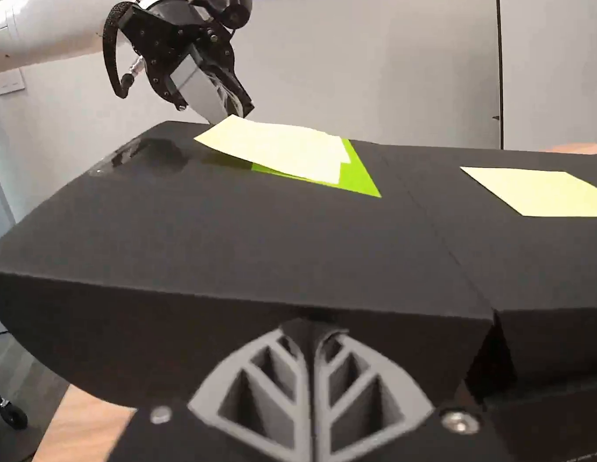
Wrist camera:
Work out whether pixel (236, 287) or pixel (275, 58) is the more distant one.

pixel (275, 58)

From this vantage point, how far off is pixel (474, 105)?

roughly 209 centimeters

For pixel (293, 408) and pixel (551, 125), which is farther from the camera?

pixel (551, 125)

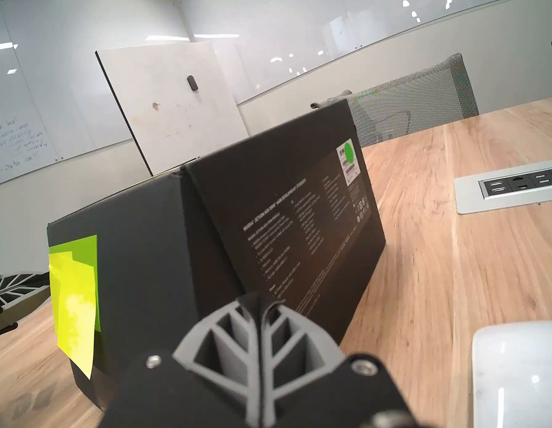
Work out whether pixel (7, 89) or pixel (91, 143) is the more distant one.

pixel (91, 143)

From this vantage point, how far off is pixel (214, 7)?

roughly 269 centimeters

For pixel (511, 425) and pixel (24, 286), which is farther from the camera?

pixel (24, 286)

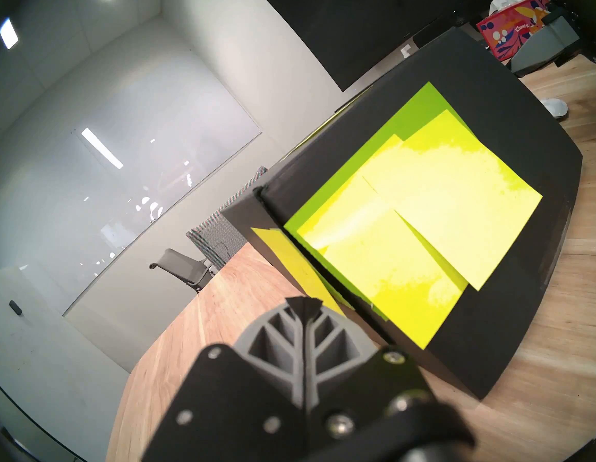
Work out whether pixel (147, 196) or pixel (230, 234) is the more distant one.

pixel (147, 196)

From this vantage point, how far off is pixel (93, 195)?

roughly 215 centimeters

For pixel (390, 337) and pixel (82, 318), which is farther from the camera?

pixel (82, 318)

